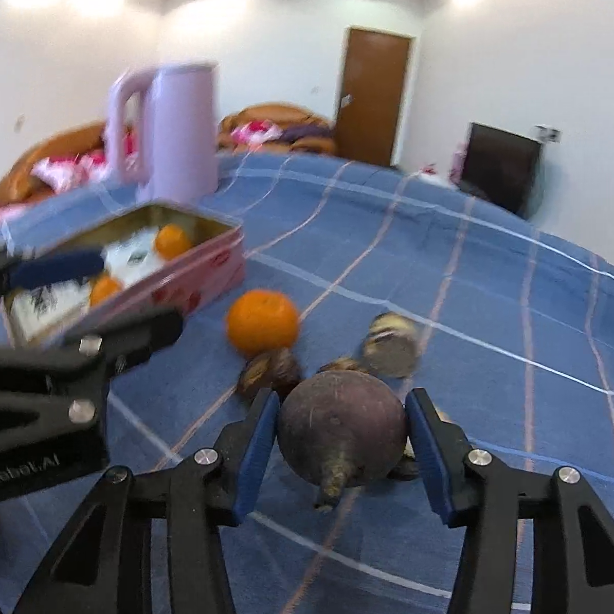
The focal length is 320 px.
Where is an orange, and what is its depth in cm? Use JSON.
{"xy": [263, 320], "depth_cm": 17.8}
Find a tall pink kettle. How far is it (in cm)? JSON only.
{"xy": [175, 166], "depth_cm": 36.4}
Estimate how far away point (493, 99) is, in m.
1.609
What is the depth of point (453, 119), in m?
2.264
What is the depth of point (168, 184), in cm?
37.4
